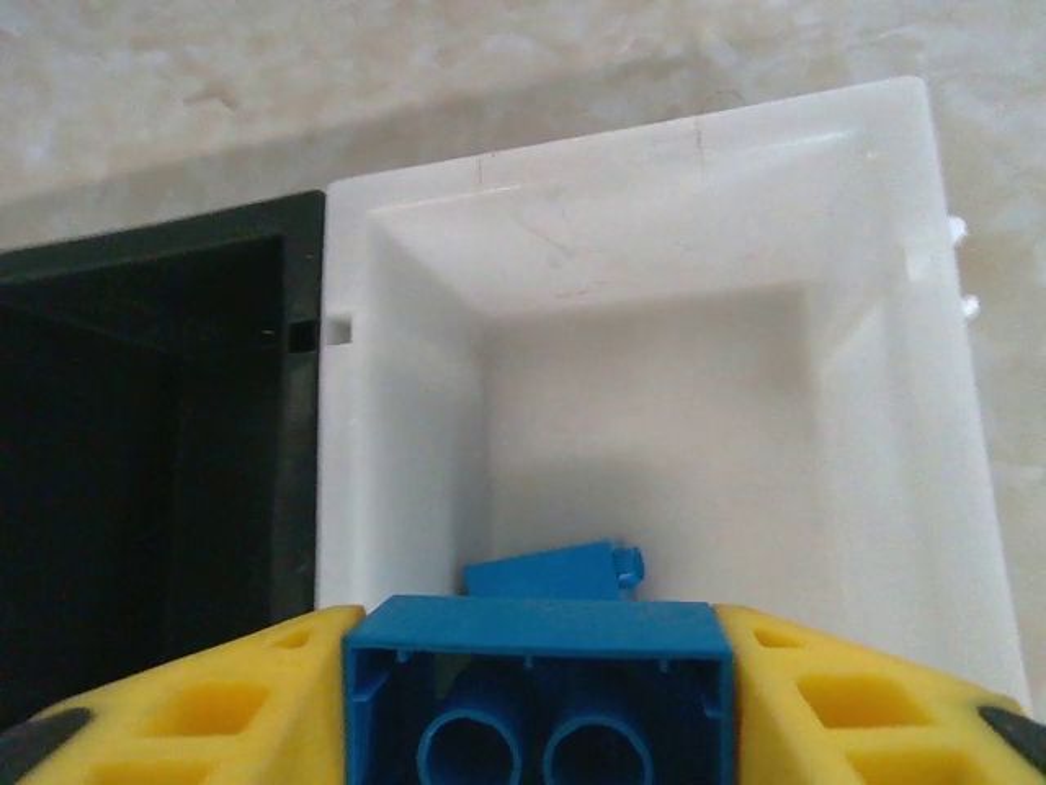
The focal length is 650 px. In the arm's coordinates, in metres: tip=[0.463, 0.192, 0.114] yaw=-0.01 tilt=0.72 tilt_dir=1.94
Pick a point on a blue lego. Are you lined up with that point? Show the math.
Blue lego: pixel (514, 690)
Spot straight below the gripper: (527, 642)
Error right in the image ~ 0.002 m
Error up in the image ~ -0.004 m
Image right, in the arm's axes = (cos(yaw), sin(yaw)) = (cos(-0.01), sin(-0.01)) = (1.000, -0.010)
Image up, in the arm's axes = (-sin(yaw), cos(yaw)) = (0.010, 1.000)
Move = error right * image right + error up * image up = 0.002 * (1.000, -0.010) + (-0.004) * (0.010, 1.000) = (0.002, -0.004) m
Target = tip + move = (0.463, 0.192) + (0.002, -0.004) = (0.465, 0.188) m
Distance to move = sqrt(0.002**2 + (-0.004)**2) = 0.004 m
Lined up (within 0.02 m)? 0.004 < 0.02, so yes
